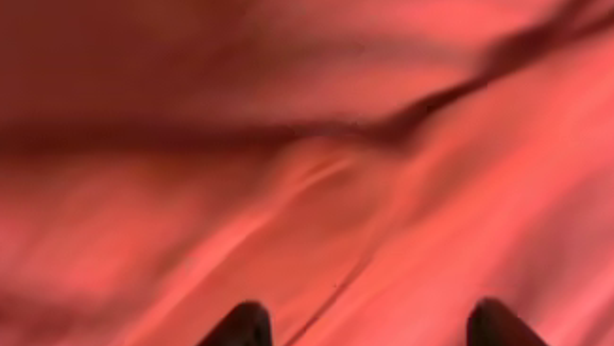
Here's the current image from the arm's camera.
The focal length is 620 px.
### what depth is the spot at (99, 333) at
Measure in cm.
17.1

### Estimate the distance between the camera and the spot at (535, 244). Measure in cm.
17.8

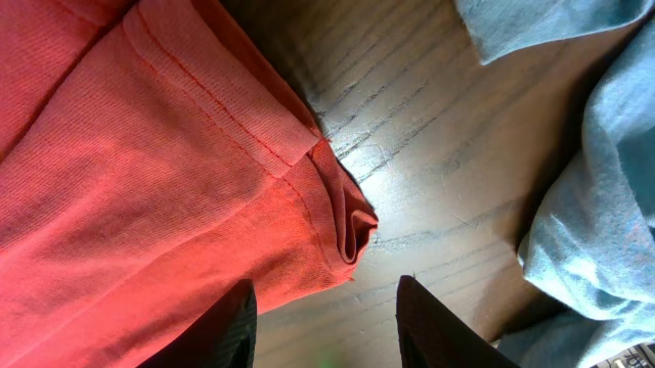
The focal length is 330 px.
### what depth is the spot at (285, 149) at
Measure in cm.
10.6

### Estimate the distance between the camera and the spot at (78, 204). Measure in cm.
10.8

